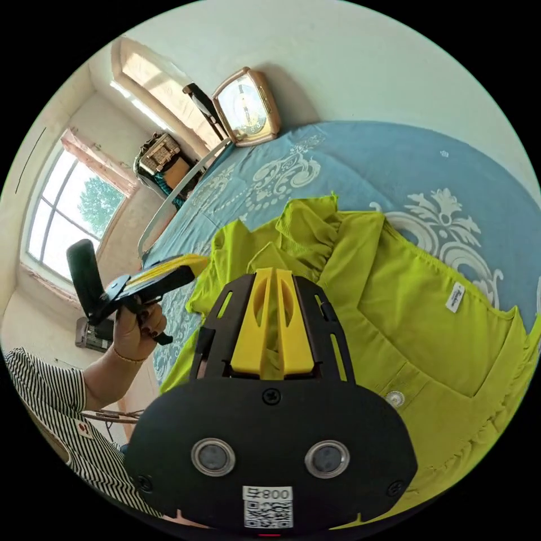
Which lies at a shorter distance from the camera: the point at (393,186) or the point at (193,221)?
The point at (393,186).

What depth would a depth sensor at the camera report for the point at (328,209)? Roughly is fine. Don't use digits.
Twenty-four centimetres.

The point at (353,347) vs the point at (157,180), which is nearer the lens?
The point at (353,347).

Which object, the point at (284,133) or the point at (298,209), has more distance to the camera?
The point at (284,133).

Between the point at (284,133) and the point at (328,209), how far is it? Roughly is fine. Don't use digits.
Sixty-four centimetres.

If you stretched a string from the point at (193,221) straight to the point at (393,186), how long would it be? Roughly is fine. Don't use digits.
Seventy-three centimetres.

